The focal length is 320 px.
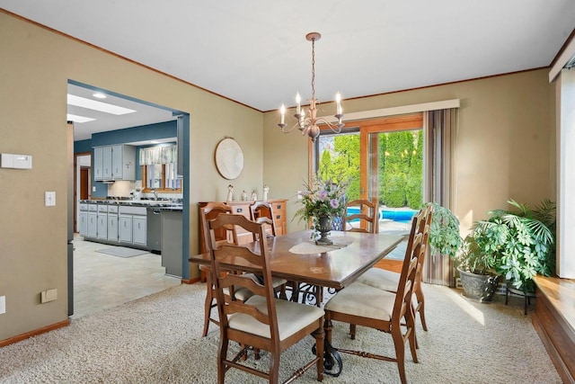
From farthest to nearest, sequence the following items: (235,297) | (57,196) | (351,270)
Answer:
(57,196) > (235,297) > (351,270)

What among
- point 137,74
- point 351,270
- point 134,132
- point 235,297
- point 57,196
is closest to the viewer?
point 351,270

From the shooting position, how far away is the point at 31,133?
2555 mm

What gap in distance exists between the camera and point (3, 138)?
7.87 feet

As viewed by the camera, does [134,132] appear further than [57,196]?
Yes

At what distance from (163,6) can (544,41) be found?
129 inches

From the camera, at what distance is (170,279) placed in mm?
4227

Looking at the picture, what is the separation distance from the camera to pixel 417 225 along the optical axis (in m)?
1.85

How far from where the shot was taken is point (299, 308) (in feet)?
6.25

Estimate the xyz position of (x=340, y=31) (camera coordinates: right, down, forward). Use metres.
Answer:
(0.45, -1.36, 2.70)

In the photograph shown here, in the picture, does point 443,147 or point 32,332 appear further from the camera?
point 443,147

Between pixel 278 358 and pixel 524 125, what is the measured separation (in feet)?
12.1

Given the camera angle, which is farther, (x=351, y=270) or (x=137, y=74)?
(x=137, y=74)

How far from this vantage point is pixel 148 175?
735cm

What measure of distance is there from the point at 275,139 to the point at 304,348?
360 centimetres

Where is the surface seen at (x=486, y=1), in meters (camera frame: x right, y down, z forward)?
(1.42, -1.36, 2.28)

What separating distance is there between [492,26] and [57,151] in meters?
3.80

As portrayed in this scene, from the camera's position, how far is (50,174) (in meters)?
2.68

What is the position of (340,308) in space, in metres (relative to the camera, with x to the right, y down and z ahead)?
(0.33, 0.72, 1.98)

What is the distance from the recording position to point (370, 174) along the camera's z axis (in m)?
4.57

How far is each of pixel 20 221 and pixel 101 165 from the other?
5.65m

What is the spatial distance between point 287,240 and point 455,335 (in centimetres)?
155

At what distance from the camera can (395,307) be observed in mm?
1856
